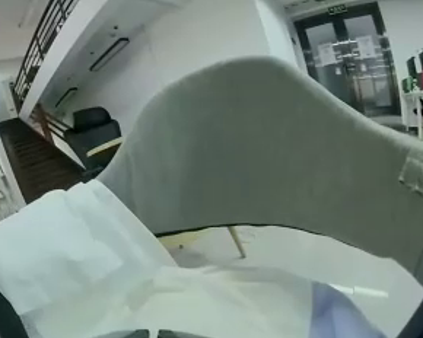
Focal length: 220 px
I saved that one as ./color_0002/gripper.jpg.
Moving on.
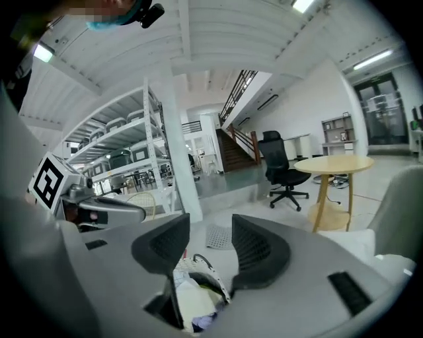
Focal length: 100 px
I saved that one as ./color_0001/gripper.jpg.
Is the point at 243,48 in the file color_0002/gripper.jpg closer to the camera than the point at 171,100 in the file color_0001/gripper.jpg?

no

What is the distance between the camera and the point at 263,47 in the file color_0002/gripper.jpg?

10.0 feet

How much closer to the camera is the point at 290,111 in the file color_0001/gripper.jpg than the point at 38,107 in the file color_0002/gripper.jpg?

6.6 feet

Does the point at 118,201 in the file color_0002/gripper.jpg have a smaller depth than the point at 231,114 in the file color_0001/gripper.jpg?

yes

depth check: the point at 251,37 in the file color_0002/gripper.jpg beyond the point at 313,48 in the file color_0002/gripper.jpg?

no

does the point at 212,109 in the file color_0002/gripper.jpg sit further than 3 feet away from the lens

no

